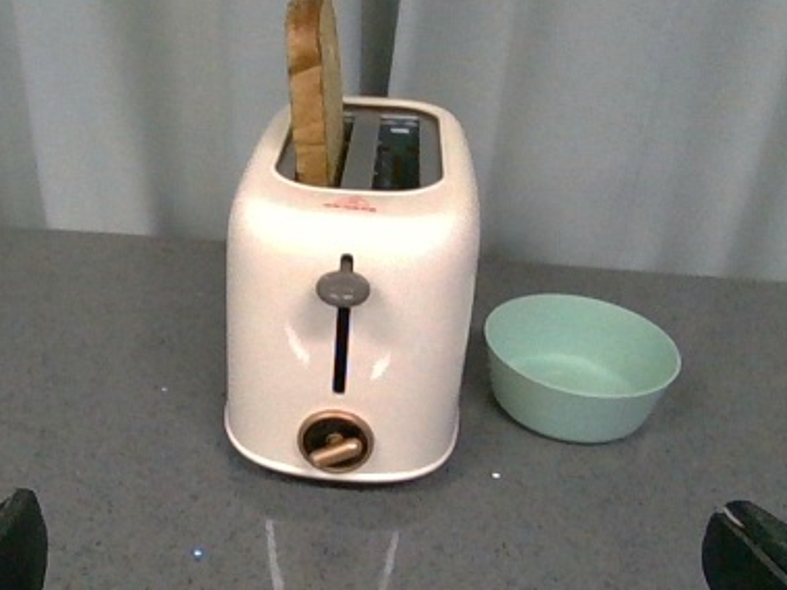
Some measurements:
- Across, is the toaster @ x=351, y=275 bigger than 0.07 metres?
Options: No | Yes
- Yes
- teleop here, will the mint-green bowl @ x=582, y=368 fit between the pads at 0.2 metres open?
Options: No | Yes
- Yes
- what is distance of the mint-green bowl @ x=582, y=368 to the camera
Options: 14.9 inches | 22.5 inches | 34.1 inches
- 22.5 inches
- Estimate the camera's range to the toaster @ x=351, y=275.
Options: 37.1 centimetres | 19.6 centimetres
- 37.1 centimetres
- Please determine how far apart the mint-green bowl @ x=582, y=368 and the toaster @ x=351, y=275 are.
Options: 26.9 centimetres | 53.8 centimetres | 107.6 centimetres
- 26.9 centimetres
